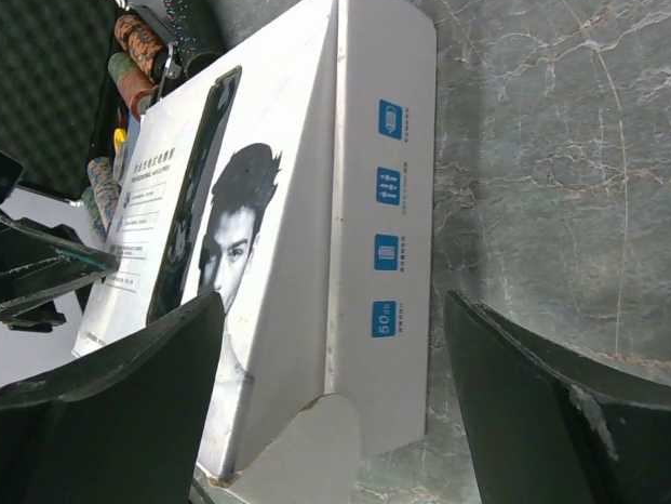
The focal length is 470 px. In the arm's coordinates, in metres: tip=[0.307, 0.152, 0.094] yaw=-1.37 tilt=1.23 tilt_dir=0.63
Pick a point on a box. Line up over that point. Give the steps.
Box: at (273, 211)
Going straight down, the gripper lands at: (483, 302)
Offset right in the picture ≈ -0.041 m
Offset up in the picture ≈ 0.036 m
Picture right, in the arm's axes = (cos(yaw), sin(yaw)) = (cos(-1.37), sin(-1.37)) = (0.199, -0.980)
Picture up, in the arm's axes = (-sin(yaw), cos(yaw)) = (0.980, 0.199)
Move = offset right * picture right + offset up * picture up = -0.041 * (0.199, -0.980) + 0.036 * (0.980, 0.199) = (0.027, 0.047) m
Goal = tip + move = (0.307, 0.152) + (0.027, 0.047) = (0.334, 0.199) m
Length of the move = sqrt(0.027^2 + 0.047^2) = 0.054 m
Lined up already (within 0.02 m)? 0.054 >= 0.02, so no
